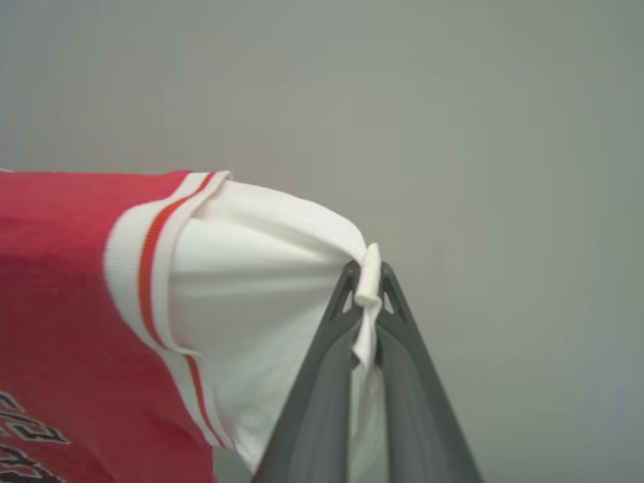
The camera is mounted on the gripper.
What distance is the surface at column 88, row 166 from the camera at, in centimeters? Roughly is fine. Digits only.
27
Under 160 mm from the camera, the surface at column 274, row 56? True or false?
false
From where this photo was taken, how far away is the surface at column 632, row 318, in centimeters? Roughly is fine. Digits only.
27
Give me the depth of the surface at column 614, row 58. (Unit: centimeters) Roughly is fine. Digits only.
19
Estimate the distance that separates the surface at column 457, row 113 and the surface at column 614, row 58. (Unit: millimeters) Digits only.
106
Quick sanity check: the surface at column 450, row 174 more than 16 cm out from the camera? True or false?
true
